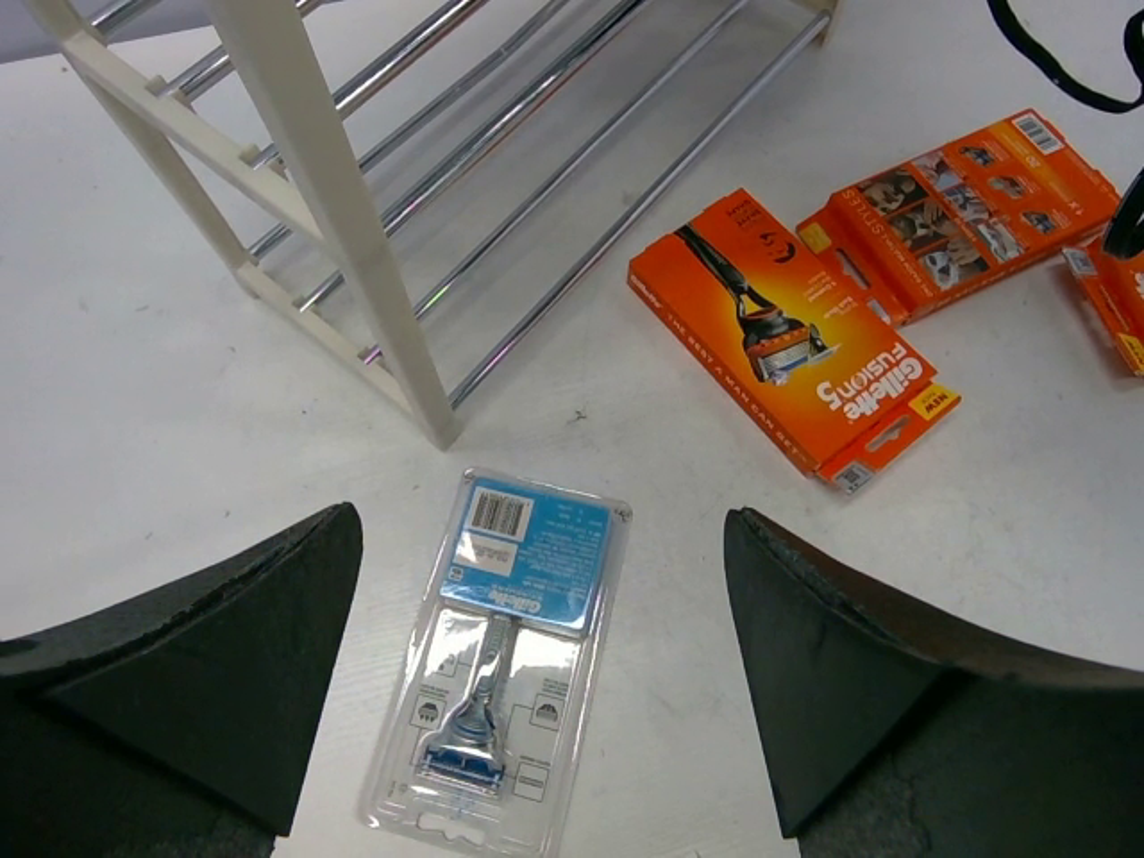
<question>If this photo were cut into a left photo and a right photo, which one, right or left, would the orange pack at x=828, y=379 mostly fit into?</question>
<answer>right</answer>
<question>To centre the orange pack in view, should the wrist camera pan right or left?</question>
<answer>right</answer>
